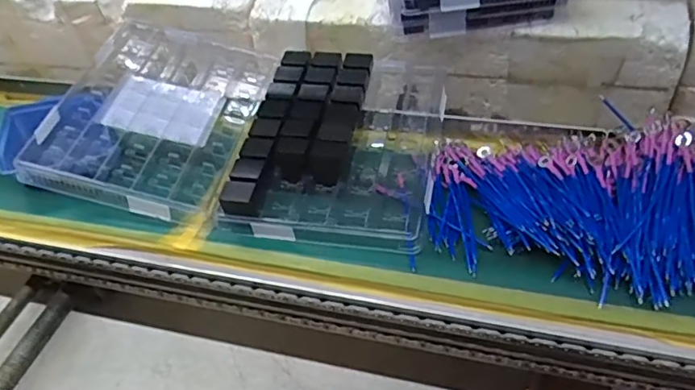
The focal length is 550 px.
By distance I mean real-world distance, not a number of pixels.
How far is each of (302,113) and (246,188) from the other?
9.4 cm

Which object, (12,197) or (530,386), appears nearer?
(530,386)

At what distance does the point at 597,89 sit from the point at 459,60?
0.146 metres

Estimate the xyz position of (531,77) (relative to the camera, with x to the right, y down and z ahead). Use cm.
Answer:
(19.4, -12.3, 57.9)

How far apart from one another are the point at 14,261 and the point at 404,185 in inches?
14.52

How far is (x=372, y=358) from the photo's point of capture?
0.491 metres

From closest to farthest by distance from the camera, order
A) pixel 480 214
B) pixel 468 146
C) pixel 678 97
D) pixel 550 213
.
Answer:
pixel 550 213 < pixel 480 214 < pixel 468 146 < pixel 678 97

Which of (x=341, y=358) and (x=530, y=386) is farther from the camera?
(x=341, y=358)

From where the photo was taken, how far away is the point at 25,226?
490 mm

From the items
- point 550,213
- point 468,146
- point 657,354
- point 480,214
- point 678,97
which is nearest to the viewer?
point 657,354

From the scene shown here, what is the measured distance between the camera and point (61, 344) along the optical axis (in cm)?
53.8

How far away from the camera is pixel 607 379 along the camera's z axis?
39.1cm

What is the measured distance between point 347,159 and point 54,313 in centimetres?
31.3

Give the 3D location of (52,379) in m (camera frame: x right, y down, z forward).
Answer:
(-0.275, 0.171, 0.512)

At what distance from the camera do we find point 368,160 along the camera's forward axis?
493mm

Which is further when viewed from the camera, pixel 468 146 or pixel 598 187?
pixel 468 146

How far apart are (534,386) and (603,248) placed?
128 millimetres

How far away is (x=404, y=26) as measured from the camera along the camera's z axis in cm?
55.1

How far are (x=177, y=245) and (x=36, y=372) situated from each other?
0.209 m

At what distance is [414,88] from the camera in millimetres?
553

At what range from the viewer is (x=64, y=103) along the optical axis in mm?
522

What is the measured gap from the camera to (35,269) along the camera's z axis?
0.514 metres

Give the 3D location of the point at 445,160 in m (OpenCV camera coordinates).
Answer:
(0.089, -0.031, 0.502)
